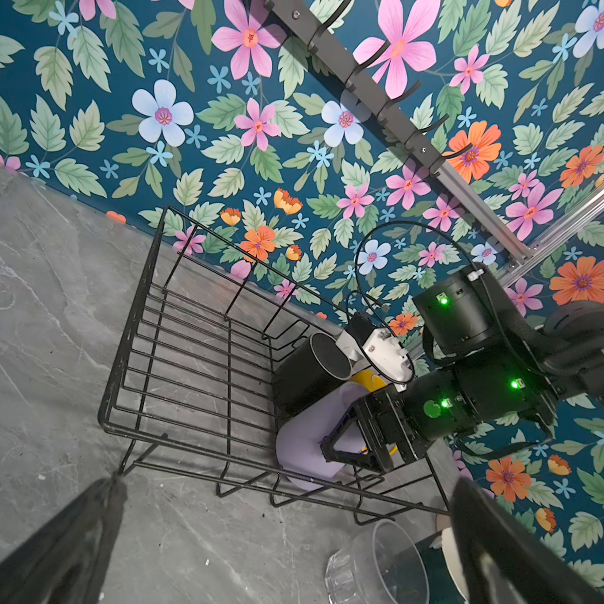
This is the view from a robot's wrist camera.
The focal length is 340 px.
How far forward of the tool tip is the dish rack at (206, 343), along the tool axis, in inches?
15.2 inches

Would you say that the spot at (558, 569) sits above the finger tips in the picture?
no

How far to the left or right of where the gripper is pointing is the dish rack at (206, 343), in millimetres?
118 millimetres to the left

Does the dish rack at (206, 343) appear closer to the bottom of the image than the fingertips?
no

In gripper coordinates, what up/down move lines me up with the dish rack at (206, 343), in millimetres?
195 millimetres down

